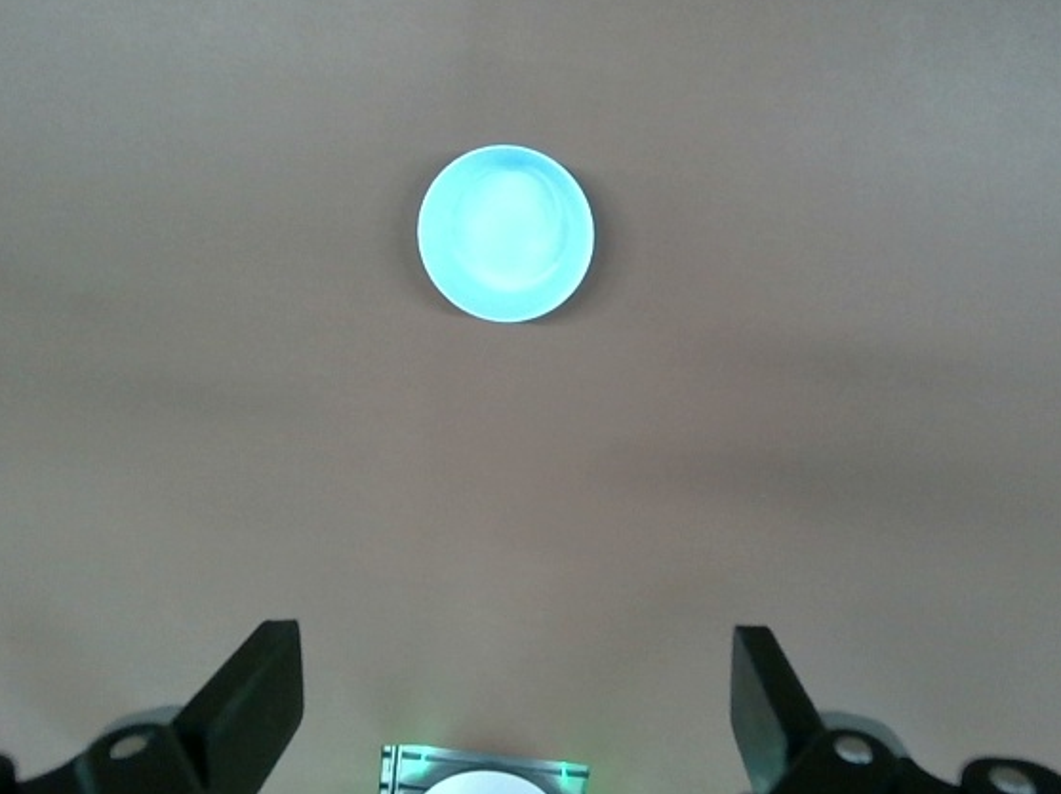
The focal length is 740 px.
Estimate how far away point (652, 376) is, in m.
0.577
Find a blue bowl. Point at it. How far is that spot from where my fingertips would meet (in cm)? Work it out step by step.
Where the fingertips would meet: at (523, 642), depth: about 16.4 cm
Blue bowl: at (505, 219), depth: about 53.8 cm
Forward = object depth - fingertip depth = 53.8 - 16.4 = 37.4 cm
Right of the fingertips: about -3.8 cm
Down from the fingertips: about -17.2 cm
Total distance = sqrt(forward^2 + right^2 + down^2) = sqrt(37.4^2 + (-3.8)^2 + (-17.2)^2) = 41.3 cm
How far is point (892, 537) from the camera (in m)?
0.622
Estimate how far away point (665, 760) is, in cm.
69.3
